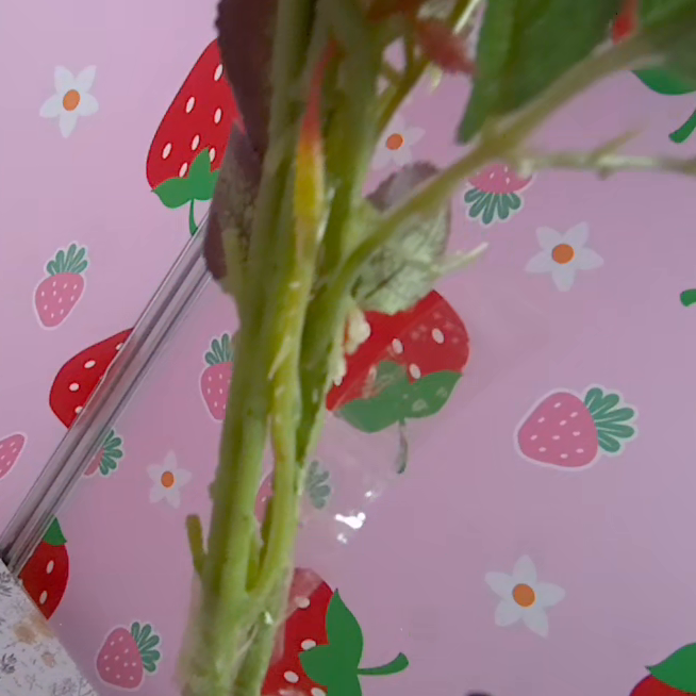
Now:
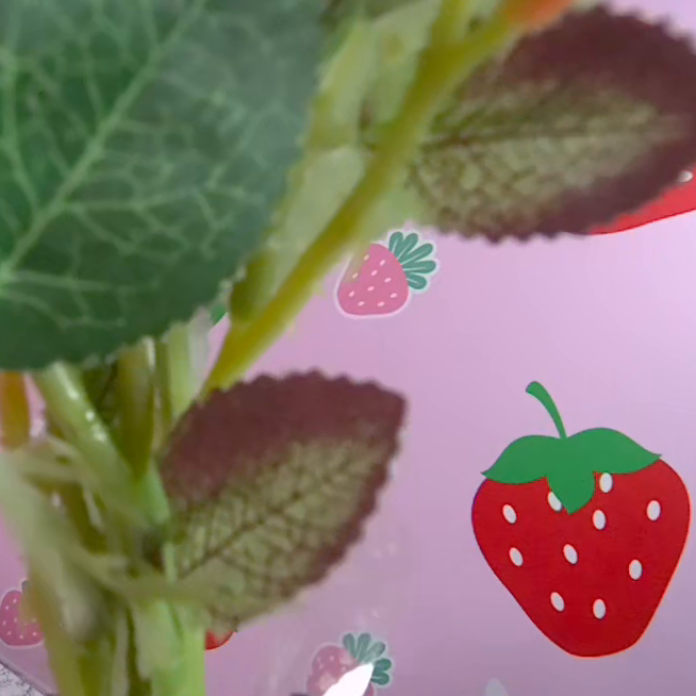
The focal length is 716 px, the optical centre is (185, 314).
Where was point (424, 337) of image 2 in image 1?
[604, 501]
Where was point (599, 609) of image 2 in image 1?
out of view
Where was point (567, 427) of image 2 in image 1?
out of view
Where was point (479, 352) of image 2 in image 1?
[665, 534]
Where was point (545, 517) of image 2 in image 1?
out of view
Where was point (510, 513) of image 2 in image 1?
out of view
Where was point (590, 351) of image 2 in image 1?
out of view
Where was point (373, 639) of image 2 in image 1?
out of view
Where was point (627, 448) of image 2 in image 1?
out of view
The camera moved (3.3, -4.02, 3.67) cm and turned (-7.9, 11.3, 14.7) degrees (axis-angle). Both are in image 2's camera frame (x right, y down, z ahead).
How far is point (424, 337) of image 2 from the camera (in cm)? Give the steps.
Match in image 1: (604, 501)
Lens distortion: small, but non-square pixels can throw off triangulation
Estimated depth ≈ 66.4 cm
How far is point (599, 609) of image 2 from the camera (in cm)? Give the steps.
Match in image 1: out of view, so can't triangulate
Estimated depth ≈ 62.3 cm
